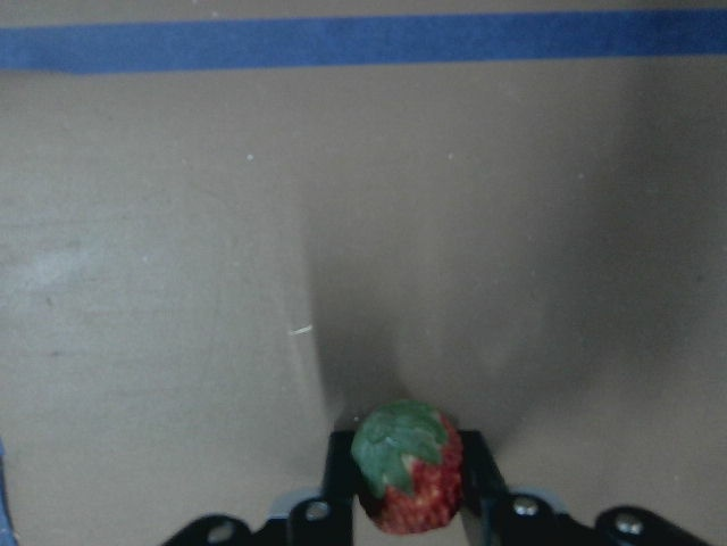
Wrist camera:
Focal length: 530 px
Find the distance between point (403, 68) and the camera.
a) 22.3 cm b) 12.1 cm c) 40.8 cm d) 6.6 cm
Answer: b)
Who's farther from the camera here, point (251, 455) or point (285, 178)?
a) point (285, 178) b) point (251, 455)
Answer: b)
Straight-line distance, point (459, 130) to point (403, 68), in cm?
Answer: 2.0 cm.
